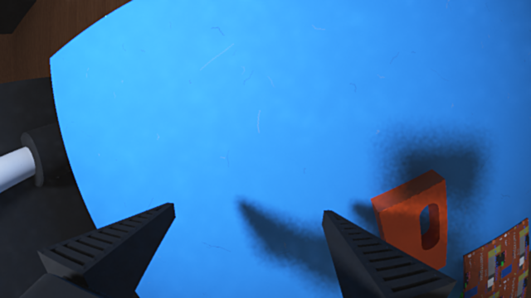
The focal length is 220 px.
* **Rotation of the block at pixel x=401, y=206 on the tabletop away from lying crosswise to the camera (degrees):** 64°
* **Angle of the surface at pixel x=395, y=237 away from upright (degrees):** 90°
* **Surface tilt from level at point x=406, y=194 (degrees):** 89°
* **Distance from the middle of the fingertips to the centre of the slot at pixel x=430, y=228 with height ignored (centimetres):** 15.8 cm
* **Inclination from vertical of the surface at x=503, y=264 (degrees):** 59°
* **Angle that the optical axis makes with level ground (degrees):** 72°
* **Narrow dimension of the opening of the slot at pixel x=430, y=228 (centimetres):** 2.1 cm
